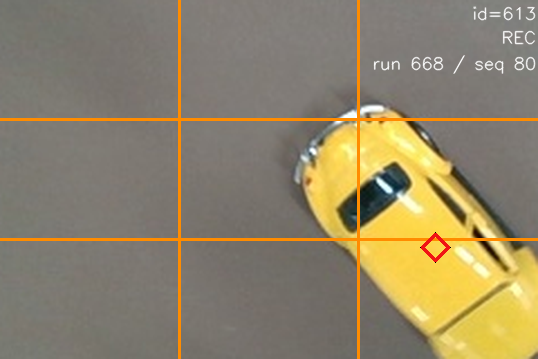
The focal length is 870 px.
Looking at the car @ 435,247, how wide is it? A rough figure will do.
Maybe 4 cm.
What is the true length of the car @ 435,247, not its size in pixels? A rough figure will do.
Probably 10 cm.
